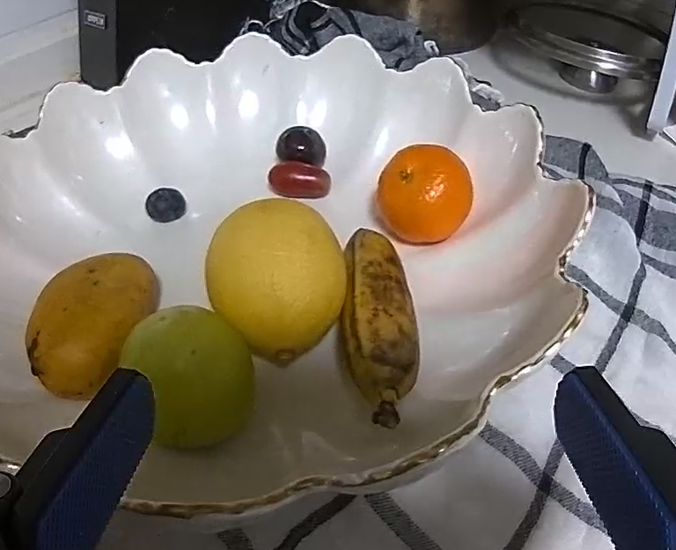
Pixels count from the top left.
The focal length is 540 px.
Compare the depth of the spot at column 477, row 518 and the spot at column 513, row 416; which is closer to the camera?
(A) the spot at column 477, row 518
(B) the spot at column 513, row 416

A

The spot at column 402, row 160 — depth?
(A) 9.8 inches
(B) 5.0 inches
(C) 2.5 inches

A

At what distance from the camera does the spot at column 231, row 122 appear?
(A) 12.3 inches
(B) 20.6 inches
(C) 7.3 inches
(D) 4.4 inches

A

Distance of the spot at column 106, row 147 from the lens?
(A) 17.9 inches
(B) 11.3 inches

B

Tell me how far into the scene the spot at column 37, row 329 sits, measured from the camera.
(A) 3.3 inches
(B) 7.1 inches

B

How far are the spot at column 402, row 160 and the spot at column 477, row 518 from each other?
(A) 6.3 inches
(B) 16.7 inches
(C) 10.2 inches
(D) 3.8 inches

A

